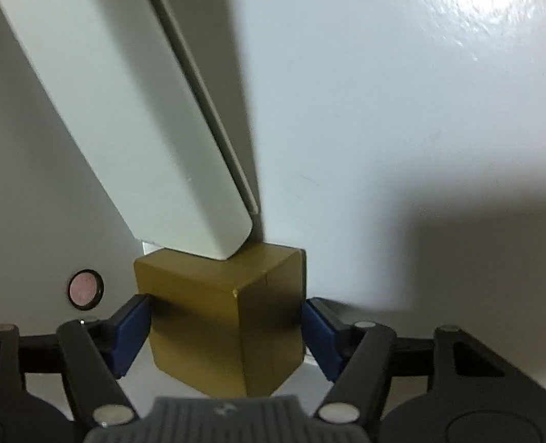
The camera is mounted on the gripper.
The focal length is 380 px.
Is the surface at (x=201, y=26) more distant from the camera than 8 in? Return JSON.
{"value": false}

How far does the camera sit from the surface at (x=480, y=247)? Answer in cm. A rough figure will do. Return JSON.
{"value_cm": 11}

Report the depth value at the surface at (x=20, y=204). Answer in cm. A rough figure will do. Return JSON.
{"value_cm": 15}

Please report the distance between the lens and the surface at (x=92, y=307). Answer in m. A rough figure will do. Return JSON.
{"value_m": 0.18}

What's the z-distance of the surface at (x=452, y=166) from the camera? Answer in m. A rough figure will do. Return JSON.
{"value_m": 0.11}

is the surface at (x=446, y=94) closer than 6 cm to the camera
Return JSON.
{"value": false}

